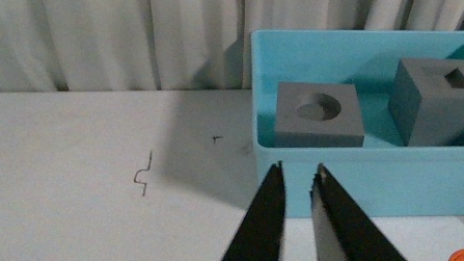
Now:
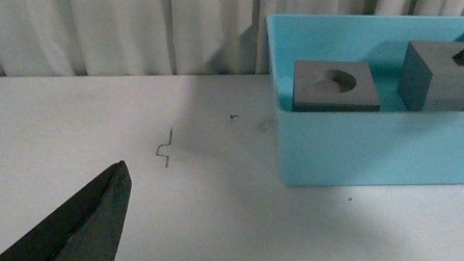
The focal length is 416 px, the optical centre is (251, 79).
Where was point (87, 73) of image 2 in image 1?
[69, 88]
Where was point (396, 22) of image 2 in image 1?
[386, 37]
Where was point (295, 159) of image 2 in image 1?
hidden
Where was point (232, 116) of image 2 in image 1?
[214, 138]
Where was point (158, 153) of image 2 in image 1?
[136, 179]
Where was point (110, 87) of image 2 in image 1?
[91, 104]
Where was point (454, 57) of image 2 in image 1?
[446, 77]
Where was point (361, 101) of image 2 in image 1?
[345, 130]
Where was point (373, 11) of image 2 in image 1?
[363, 23]
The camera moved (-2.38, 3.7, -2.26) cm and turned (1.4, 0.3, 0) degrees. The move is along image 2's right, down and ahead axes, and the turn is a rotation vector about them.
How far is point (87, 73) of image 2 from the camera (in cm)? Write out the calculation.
Same point in image 1: (69, 88)
Lens distortion: small
With the camera's turn undone = (69, 88) rotated by (-1.4, -0.3, 0) degrees = (66, 98)
Disparity in y = 98 - 73 = 25 px
Pixels from centre = 98 - 79 = 19 px
Depth = (focal length × move down - pixels from centre × move ahead) / disparity = (416 × 3.7 - 19 × (-2.26)) / 25 = (1539.2 - (-42.94)) / 25 = 1582.14 / 25 = 63.3 cm
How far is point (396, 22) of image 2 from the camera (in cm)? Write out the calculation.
Same point in image 1: (386, 37)
Lens distortion: small
With the camera's turn undone = (386, 37) rotated by (-1.4, -0.3, 0) degrees = (383, 47)
Disparity in y = 47 - 22 = 25 px
Pixels from centre = 47 - 79 = -32 px
Depth = (focal length × move down - pixels from centre × move ahead) / disparity = (416 × 3.7 - (-32) × (-2.26)) / 25 = (1539.2 - 72.32) / 25 = 1466.88 / 25 = 58.7 cm
